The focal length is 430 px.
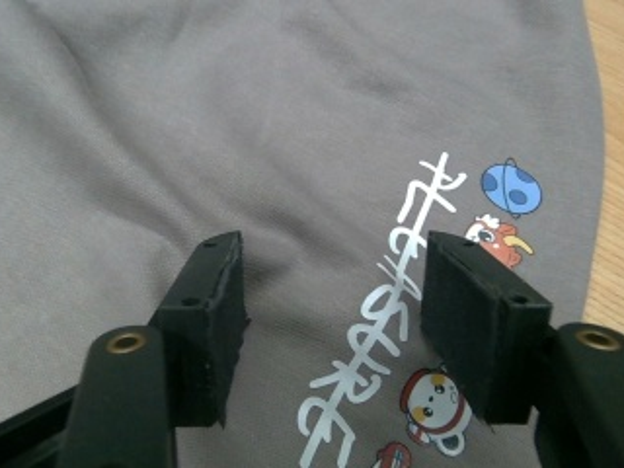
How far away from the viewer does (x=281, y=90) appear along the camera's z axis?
0.490 ft

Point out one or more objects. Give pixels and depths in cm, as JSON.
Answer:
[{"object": "cloth", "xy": [82, 147], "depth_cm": 11.9}]

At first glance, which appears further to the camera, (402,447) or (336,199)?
(336,199)

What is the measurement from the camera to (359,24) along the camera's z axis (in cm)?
16.3

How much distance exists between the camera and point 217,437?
0.087m

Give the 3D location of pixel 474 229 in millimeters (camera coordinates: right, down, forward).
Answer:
(51, -2, 135)

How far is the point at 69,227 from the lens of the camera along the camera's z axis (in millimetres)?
107

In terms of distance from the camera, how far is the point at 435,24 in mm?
169

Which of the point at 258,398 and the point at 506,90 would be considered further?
the point at 506,90

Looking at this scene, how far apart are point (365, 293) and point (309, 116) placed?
0.072 meters

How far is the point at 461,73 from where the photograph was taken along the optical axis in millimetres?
160

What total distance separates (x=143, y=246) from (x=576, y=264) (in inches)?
4.99

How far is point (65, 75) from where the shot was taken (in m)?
0.132

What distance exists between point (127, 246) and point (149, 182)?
2.0cm

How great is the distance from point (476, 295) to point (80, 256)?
90 mm

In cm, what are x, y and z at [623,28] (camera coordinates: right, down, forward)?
(13.1, -8.7, 18.2)

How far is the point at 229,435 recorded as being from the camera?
0.088 meters
